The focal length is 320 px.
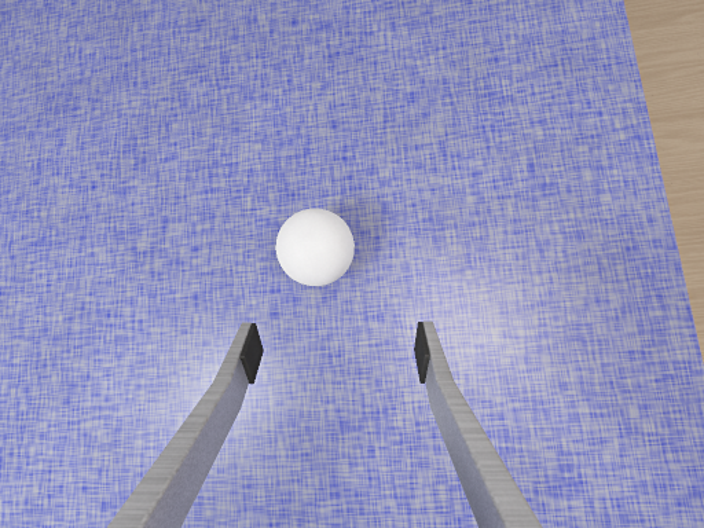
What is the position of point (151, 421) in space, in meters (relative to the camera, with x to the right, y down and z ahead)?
(-0.206, 0.162, 0.325)

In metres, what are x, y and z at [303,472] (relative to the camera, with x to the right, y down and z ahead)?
(-0.047, 0.201, 0.304)

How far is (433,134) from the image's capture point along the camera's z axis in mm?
334

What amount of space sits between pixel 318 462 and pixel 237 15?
504mm

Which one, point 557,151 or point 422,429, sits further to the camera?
point 557,151

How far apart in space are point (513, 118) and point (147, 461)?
0.51 meters

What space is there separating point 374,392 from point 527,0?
445 millimetres

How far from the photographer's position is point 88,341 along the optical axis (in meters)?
0.34

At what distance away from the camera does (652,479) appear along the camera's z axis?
274 mm

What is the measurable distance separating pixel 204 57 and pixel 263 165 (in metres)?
0.16

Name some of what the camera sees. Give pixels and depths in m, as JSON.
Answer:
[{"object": "ball", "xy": [315, 246], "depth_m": 0.258}]

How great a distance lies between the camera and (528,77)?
331 mm

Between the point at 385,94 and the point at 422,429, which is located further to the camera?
the point at 385,94

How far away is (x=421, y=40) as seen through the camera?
1.145ft

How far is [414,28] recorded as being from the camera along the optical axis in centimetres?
35.2

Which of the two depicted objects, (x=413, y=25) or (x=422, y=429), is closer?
(x=422, y=429)

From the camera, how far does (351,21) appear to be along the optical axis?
361 millimetres

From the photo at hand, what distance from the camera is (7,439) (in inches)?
13.34
